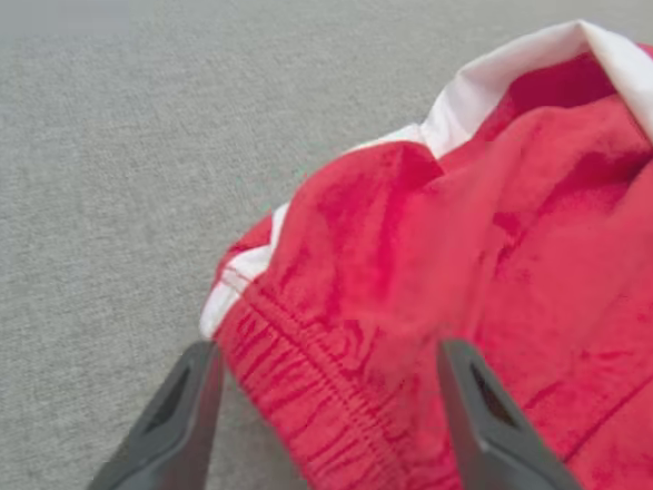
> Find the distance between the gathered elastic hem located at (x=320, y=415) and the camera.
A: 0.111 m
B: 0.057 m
A
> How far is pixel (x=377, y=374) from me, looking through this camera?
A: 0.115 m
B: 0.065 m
A
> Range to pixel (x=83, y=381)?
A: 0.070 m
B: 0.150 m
B
